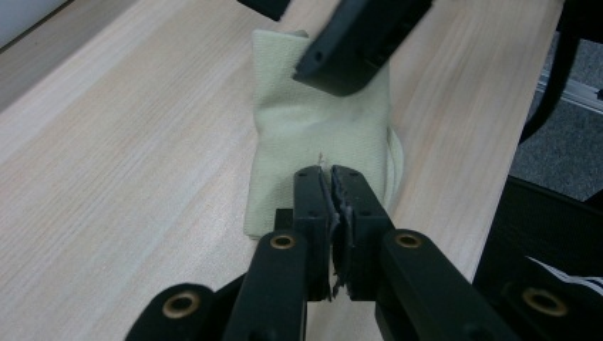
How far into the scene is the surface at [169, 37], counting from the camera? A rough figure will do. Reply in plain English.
About 167 millimeters from the camera.
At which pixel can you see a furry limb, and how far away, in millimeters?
No furry limb in view, so I can't say.
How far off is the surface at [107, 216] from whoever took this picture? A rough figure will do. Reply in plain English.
Roughly 124 millimeters from the viewpoint.
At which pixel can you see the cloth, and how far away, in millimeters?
[320, 121], 112 millimeters
